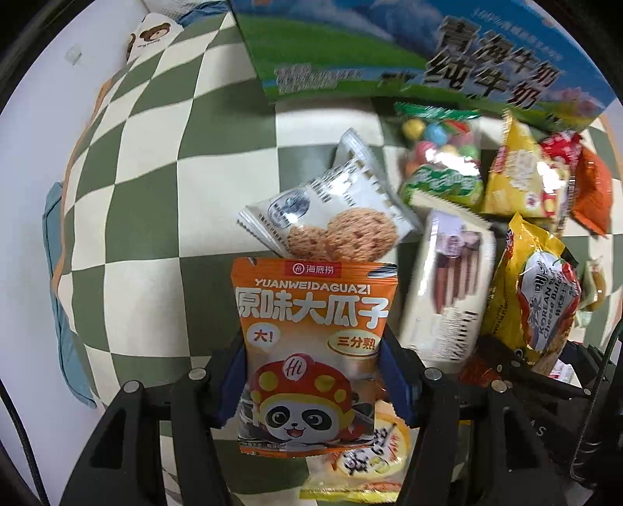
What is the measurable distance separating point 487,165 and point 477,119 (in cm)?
4.1

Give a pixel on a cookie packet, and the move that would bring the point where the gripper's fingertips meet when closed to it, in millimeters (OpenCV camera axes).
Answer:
(331, 222), offset (12, -58, 9)

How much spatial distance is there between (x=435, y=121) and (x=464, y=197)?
0.061m

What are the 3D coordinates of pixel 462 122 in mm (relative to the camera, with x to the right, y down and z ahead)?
(118, -108, 135)

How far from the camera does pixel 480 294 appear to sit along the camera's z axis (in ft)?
0.422

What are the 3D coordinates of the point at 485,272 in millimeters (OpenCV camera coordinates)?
(116, 8, 128)

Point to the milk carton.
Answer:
(409, 51)

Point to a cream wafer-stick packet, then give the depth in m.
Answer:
(448, 288), 0.133 m

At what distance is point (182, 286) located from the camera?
0.467 feet

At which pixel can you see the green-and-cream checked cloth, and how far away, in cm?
(129, 187), 14.9 cm

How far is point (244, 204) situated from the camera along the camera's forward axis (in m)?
0.143

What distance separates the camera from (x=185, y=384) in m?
0.064

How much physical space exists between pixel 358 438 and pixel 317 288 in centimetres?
7.2

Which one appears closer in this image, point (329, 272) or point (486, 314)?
point (329, 272)

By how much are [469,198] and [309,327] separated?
0.139 m

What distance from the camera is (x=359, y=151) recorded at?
0.464 ft

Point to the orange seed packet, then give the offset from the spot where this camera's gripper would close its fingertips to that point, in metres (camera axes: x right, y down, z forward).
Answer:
[312,350], offset (0.001, 0.001, -0.039)

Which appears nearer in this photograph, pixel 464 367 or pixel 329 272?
pixel 329 272

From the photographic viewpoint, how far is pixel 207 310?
0.141 meters

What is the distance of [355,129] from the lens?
5.78 inches

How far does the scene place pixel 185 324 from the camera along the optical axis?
0.464 ft
